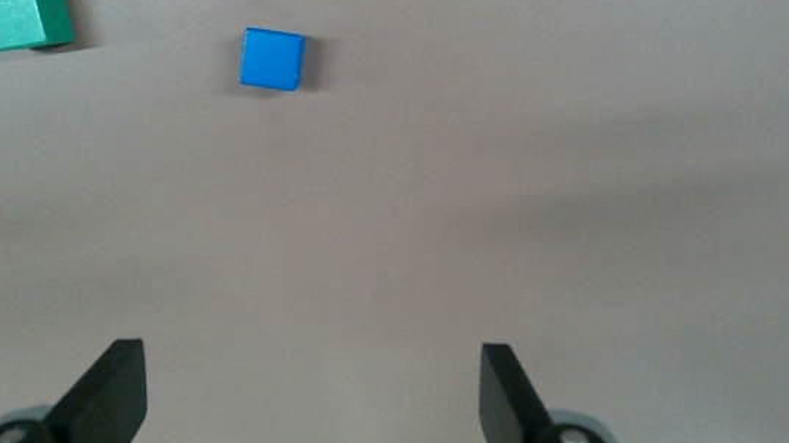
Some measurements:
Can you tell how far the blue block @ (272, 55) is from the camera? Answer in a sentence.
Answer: From the look of it, the blue block @ (272, 55) is 49.8 cm from the camera.
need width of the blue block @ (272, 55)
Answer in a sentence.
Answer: The blue block @ (272, 55) is roughly 5.2 cm across.
